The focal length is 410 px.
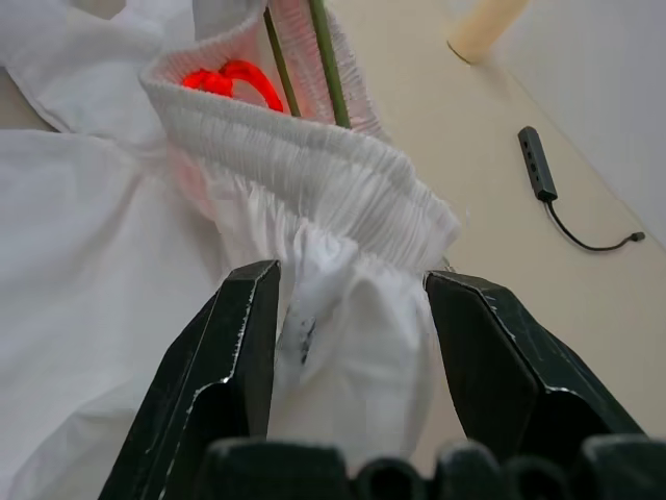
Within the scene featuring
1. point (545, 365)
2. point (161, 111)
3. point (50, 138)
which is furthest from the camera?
point (50, 138)

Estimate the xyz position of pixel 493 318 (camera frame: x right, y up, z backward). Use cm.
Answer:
(2.9, -1.2, -7.0)

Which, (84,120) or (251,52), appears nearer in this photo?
(251,52)

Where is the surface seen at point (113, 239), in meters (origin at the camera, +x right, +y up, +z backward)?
(-0.105, 0.004, -0.202)

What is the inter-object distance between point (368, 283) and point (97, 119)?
205mm

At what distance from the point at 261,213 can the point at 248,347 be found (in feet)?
0.191

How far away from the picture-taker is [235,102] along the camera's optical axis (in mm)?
124

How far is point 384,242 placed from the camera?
0.107m

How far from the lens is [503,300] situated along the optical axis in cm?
7.5

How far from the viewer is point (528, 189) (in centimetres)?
45.9

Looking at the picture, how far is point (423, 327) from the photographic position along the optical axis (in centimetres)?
10.6

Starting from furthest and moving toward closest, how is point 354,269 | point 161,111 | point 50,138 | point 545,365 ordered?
point 50,138 → point 161,111 → point 354,269 → point 545,365

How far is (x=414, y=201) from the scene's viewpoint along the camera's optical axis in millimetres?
112

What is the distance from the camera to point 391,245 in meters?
0.108

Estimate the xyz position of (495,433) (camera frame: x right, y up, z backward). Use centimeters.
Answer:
(2.9, -3.3, -7.1)

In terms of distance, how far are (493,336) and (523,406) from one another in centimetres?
1.1

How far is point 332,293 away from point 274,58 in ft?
0.365

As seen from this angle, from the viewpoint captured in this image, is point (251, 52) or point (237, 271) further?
point (251, 52)

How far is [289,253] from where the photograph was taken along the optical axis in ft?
0.357

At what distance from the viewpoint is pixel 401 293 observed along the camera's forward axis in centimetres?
10.6

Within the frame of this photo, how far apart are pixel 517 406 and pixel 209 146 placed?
0.111 m

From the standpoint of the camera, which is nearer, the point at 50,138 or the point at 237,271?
the point at 237,271

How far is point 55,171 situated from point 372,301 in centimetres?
18.6
